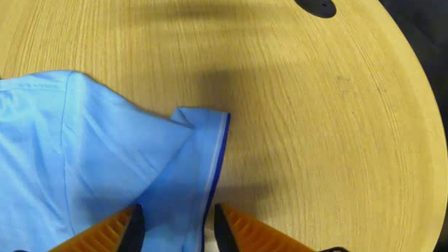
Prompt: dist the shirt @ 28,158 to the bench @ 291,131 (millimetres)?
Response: I'd say 185 mm.

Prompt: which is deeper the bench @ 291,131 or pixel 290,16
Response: pixel 290,16

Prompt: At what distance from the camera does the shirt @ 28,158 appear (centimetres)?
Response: Estimated at 12.2 cm.

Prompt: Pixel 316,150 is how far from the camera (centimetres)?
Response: Somewhere near 15.1 cm.

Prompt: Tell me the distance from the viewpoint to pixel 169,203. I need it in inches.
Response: It's roughly 5.3 in from the lens.

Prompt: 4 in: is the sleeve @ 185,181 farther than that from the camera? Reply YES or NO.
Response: YES

